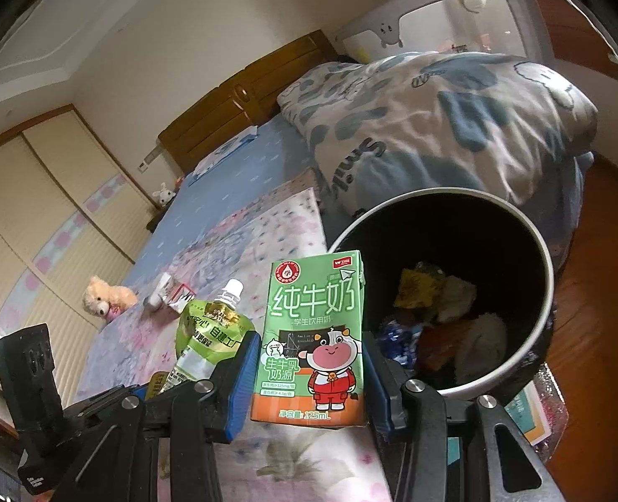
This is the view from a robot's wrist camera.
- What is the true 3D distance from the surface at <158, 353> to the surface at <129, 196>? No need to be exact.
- approx. 2531 mm
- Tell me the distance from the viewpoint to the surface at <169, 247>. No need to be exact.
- approx. 1019 mm
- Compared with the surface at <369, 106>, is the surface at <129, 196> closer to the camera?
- nope
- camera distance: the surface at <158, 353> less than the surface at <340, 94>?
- yep
